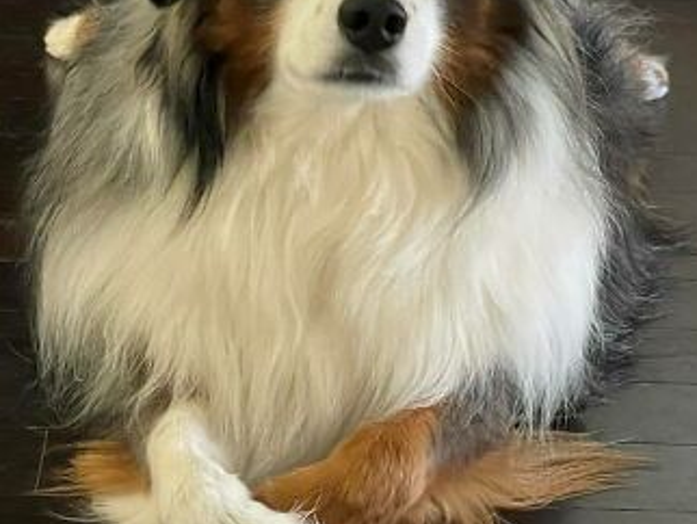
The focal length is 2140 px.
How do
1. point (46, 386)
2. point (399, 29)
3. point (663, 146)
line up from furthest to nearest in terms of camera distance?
point (663, 146) > point (46, 386) > point (399, 29)

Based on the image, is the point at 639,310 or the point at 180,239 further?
the point at 639,310

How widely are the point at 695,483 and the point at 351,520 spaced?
0.44m

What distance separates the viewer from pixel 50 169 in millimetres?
2480

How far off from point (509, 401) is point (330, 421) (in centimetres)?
20

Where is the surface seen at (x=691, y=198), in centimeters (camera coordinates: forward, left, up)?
(306, -49, 9)

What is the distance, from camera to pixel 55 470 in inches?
92.7

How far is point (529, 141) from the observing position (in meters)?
2.26

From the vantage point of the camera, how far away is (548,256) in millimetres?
2325

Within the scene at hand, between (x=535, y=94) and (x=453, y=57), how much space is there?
4.4 inches

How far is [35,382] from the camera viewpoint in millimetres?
2519

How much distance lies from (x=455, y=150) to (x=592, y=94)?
373 mm

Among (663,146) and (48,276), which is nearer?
(48,276)

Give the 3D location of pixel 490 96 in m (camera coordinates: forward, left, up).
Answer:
(2.21, -0.15, 0.17)

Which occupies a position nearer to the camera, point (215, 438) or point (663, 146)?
point (215, 438)

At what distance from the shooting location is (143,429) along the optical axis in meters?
2.30

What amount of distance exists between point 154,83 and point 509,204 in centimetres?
40

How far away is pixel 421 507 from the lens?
2.21 metres

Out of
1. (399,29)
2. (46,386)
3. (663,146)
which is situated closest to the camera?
(399,29)

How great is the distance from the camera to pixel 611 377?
2.59 meters

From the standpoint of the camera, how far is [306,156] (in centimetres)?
222

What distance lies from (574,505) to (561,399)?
16cm

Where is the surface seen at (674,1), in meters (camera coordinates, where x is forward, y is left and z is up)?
(3.80, -0.58, 0.46)
